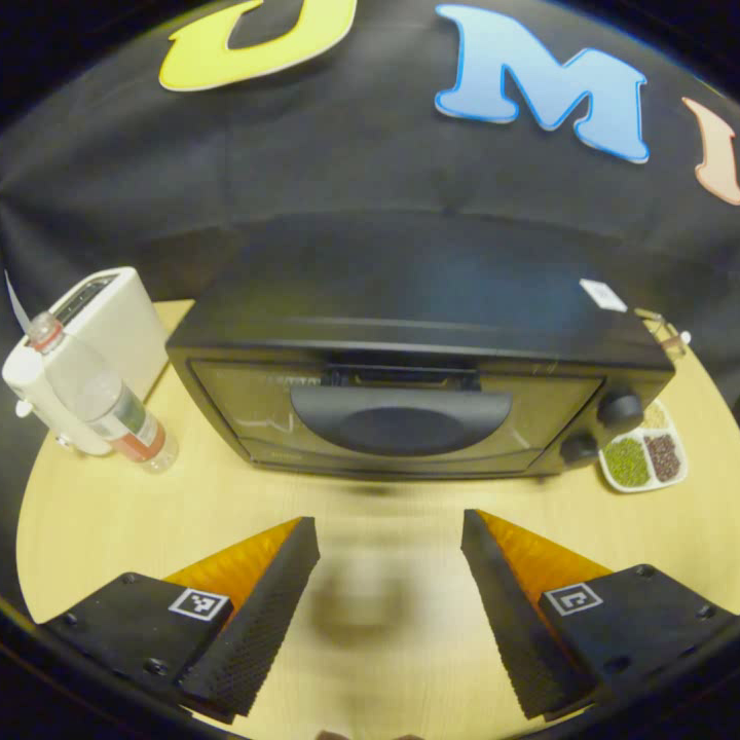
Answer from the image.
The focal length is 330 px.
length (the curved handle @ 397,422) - 98 mm
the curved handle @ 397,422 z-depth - 154 mm
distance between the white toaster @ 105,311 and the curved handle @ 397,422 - 369 mm
